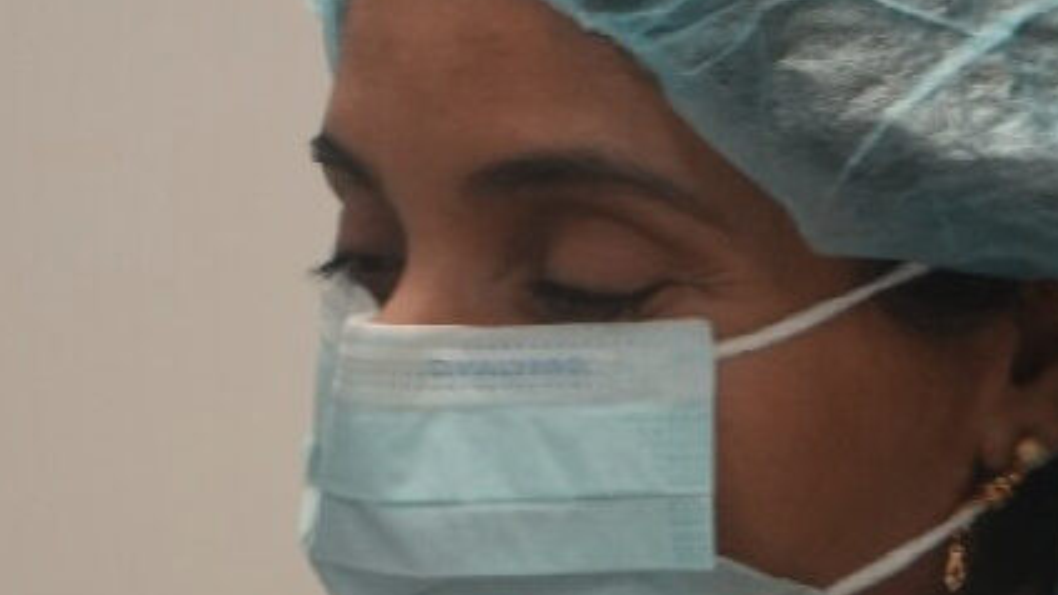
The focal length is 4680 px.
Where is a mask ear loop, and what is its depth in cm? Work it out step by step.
Position in the image: (819, 313)
Edges: (716, 358), (926, 266)
Size in pixels = sqrt((926 - 716)^2 + (358 - 266)^2) = 229 px
Real size: about 5.3 cm
Depth = focal length * real size / size in pixels = 4680 * 5.3 / 229 = 108.3 cm
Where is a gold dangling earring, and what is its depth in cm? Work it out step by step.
Position in the image: (986, 506)
Edges: (944, 581), (1036, 441)
Size in pixels = sqrt((1036 - 944)^2 + (581 - 441)^2) = 168 px
Real size: about 4.0 cm
Depth = focal length * real size / size in pixels = 4680 * 4.0 / 168 = 111.4 cm
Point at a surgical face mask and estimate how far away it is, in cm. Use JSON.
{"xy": [554, 536], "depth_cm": 111.3}
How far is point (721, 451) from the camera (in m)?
1.10
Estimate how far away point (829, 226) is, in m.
1.07
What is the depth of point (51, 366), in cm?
163.5
